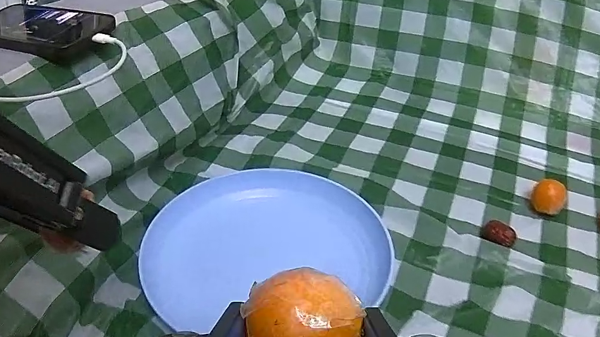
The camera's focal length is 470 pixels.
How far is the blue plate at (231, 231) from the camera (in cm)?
37.9
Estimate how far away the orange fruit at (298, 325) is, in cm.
13.3
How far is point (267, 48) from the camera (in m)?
0.552
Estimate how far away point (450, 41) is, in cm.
57.9
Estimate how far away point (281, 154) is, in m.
0.487
